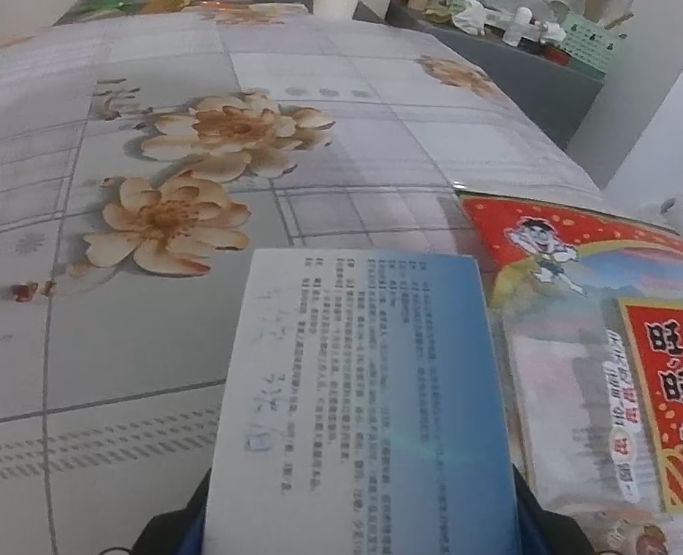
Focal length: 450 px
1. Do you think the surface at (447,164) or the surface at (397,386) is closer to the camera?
the surface at (397,386)
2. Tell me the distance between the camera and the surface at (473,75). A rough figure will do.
approximately 400 mm
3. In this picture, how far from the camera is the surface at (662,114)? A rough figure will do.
approximately 958 mm
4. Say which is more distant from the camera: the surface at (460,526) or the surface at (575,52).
the surface at (575,52)
